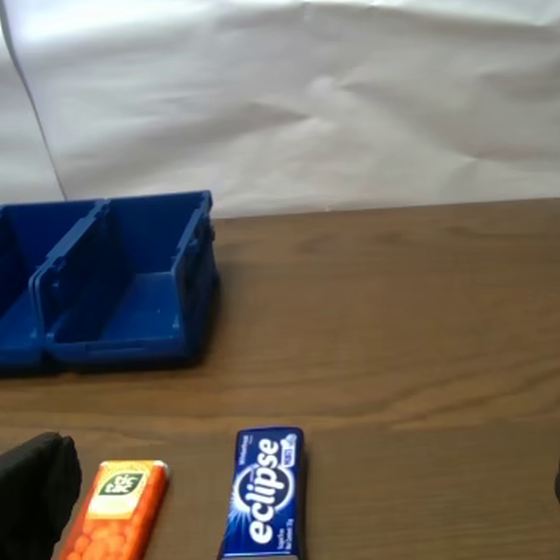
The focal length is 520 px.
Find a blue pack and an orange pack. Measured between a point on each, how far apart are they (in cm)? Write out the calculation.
Blue pack: pixel (264, 535), depth ≈ 24.0 cm
Orange pack: pixel (109, 535), depth ≈ 25.1 cm
Gap in the image plane ≈ 7.7 cm
Depth gap = 25.1 - 24.0 = 1.1 cm
Distance = √(gap in the image plane² + depth gap²) = √(7.7² + 1.1²) = 7.8 cm
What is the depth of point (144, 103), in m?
0.53
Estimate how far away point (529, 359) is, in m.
0.37
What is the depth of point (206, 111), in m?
0.53
